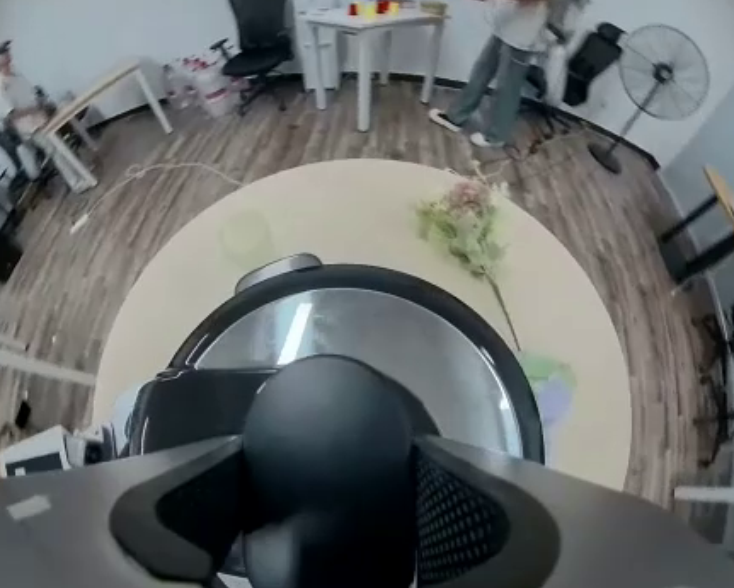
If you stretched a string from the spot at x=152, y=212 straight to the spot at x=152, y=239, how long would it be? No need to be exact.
1 foot.
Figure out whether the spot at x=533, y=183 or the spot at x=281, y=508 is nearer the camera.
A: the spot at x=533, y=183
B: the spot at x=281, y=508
B
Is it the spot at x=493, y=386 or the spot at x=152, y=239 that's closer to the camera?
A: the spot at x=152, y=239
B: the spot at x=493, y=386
B
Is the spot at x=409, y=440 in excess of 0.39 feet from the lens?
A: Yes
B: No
B
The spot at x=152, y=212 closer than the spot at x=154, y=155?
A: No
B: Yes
B
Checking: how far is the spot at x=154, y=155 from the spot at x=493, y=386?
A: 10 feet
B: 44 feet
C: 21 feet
A
